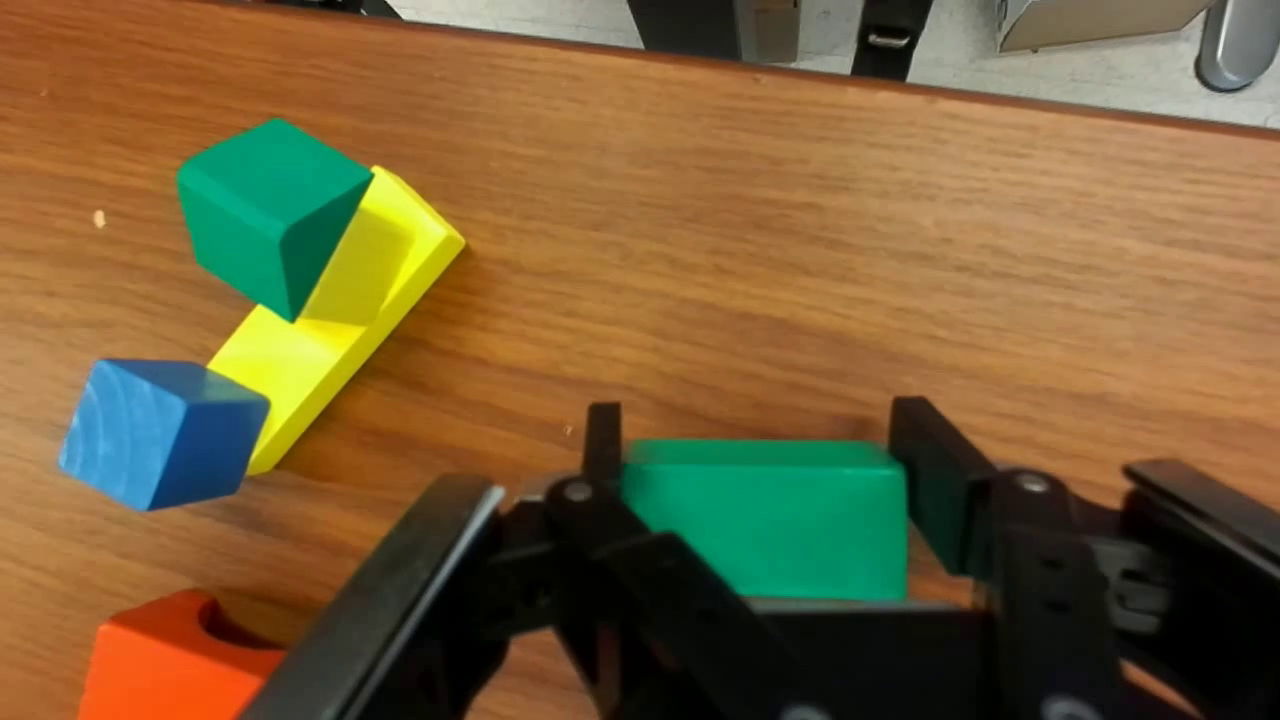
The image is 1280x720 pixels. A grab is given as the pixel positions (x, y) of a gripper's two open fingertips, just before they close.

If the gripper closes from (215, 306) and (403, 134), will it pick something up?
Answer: Yes

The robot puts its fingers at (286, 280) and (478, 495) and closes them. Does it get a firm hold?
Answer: No

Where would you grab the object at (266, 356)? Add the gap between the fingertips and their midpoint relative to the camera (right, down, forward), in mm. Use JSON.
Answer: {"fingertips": [[210, 285], [428, 187]], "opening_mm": 65, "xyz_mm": [-83, -32, 188]}

